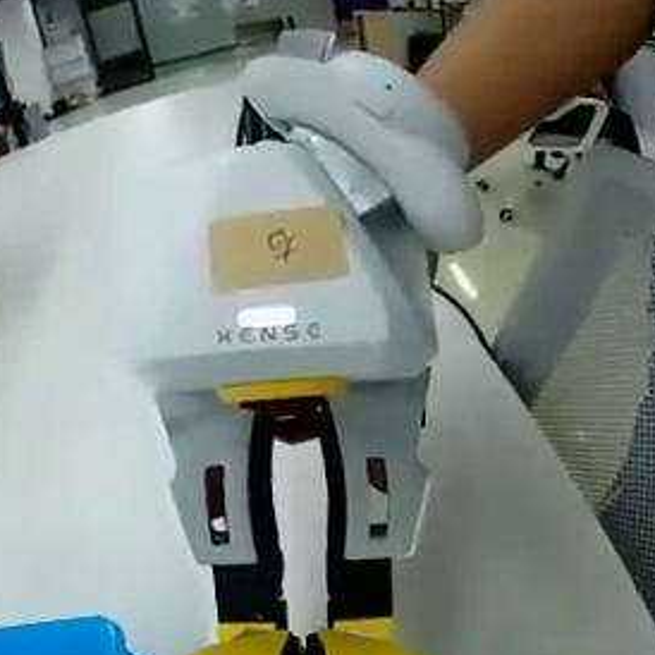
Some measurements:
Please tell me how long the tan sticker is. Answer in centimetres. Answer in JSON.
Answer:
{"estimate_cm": 2.5}
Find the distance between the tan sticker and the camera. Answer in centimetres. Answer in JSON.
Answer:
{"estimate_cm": 8.9}
